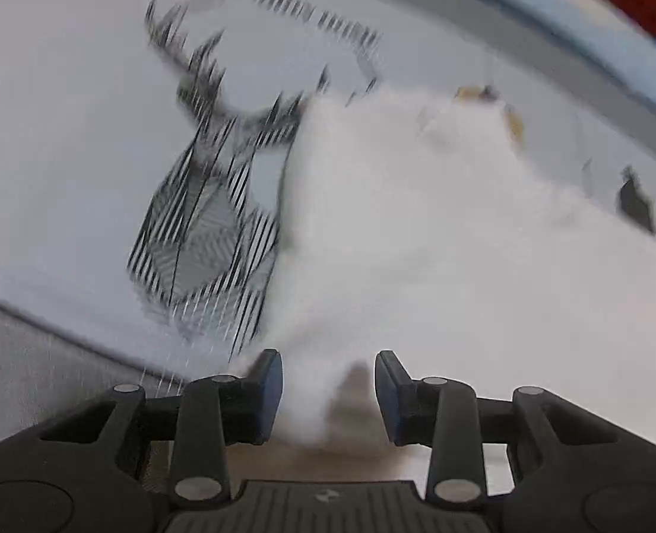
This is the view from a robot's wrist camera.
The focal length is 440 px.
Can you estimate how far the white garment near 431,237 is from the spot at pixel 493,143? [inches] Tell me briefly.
It's about 3.7 inches.

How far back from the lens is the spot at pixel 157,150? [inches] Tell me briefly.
About 8.1 inches.

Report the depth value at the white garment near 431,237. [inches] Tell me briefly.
Somewhere near 9.2 inches.

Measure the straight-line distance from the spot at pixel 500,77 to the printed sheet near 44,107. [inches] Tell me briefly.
They're about 12.7 inches apart.

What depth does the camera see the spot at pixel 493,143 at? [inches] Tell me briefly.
Around 10.7 inches.

